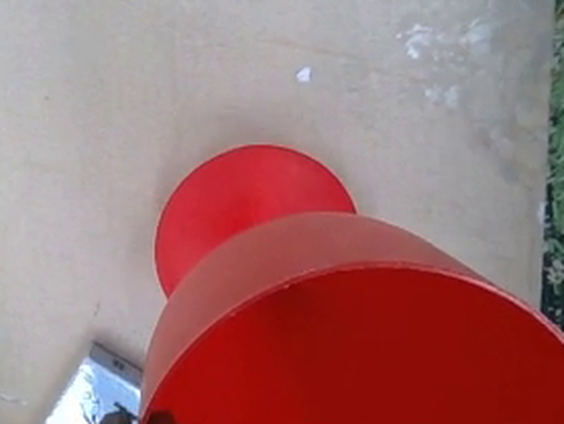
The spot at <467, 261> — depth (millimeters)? The camera is separated from the spot at <467, 261> by 337 millimeters.
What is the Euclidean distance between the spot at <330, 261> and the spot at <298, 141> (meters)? The estimated distance from the spot at <298, 141> to the spot at <330, 261> is 0.192 meters.
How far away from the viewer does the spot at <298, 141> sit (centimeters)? The spot at <298, 141> has a depth from the camera of 32.1 centimeters.
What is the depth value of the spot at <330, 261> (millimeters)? The estimated depth of the spot at <330, 261> from the camera is 133 millimeters.
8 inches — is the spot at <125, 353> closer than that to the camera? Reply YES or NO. NO.
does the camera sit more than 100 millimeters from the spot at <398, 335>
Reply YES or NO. YES.
